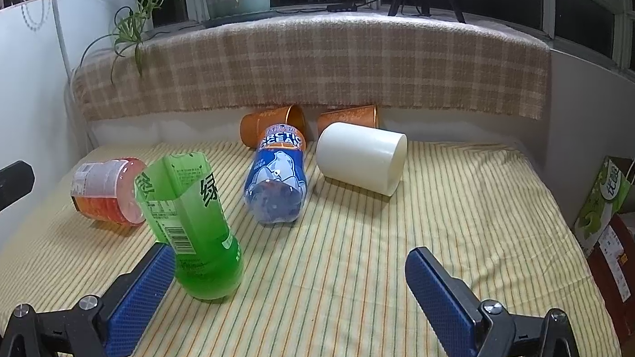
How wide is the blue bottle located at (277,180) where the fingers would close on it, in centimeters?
5.9 cm
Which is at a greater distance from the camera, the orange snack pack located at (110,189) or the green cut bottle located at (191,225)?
the orange snack pack
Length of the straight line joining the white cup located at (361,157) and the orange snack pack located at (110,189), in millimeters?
285 mm
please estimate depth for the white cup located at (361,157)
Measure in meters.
0.303 m
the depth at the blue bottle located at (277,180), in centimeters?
27.0 cm
